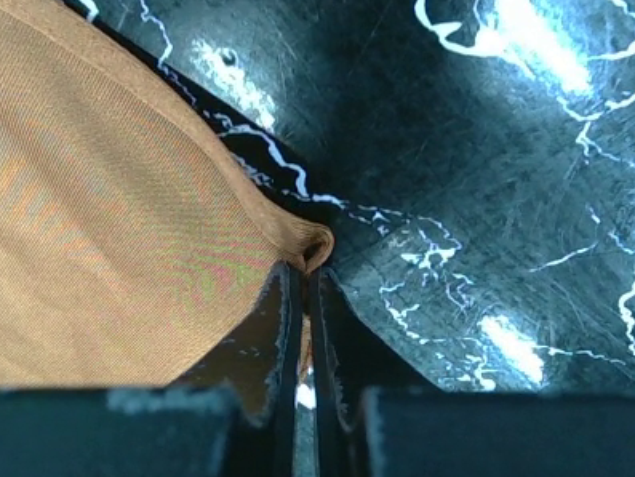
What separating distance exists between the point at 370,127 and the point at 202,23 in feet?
0.13

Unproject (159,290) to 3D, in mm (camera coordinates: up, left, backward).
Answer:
(-13, 41, -163)

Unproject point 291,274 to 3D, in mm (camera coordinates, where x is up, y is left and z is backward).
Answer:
(-8, 6, -137)

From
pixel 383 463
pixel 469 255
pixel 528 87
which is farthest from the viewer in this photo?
pixel 469 255

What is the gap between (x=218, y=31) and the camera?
0.386ft

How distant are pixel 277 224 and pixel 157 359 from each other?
0.07 m

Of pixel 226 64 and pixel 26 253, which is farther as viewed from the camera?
pixel 26 253

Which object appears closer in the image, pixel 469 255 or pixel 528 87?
pixel 528 87

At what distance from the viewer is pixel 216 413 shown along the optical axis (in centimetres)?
3.8

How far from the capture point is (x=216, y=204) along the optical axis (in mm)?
143

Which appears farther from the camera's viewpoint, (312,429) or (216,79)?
(216,79)

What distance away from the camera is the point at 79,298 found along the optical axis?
6.70 inches

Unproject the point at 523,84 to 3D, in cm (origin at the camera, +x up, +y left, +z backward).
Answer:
(2.9, -3.9, -11.7)

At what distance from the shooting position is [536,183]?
0.13 m

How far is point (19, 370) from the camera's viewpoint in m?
0.20

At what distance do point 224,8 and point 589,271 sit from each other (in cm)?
9.7

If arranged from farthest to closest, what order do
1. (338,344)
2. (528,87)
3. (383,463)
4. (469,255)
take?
(469,255)
(528,87)
(338,344)
(383,463)

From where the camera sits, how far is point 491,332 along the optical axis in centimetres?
15.7

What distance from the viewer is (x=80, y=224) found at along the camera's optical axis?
0.15m

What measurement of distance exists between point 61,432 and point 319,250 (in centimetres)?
11.5

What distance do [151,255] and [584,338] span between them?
108 mm

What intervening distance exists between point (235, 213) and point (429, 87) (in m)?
0.05

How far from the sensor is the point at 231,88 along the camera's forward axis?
0.409ft
